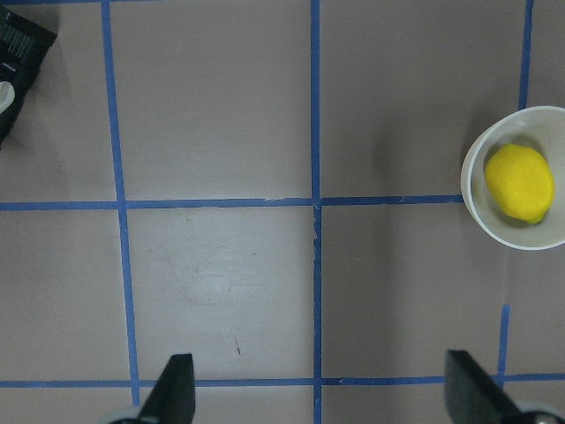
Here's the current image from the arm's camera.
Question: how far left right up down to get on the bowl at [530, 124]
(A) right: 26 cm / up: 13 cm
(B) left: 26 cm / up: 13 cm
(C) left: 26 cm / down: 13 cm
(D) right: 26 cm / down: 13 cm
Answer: A

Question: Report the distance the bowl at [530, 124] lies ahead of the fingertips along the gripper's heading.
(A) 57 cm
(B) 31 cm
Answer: B

